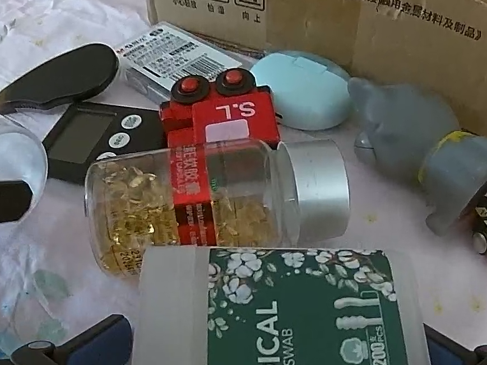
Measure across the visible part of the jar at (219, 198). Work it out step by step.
Real size ≈ 9.1 cm
Edges: (89, 221), (346, 176)
Apparent size = √((346 - 89)² + (221 - 176)²) = 261 px
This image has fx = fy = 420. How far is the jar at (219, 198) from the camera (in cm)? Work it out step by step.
Depth = focal length · real size / apparent size = 420 · 9.1 / 261 = 14.6 cm
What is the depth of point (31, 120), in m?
0.21
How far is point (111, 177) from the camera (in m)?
0.14
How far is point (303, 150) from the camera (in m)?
0.14
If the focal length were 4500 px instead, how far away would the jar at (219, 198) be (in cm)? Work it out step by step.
Depth = focal length · real size / apparent size = 4500 · 9.1 / 261 = 156.9 cm
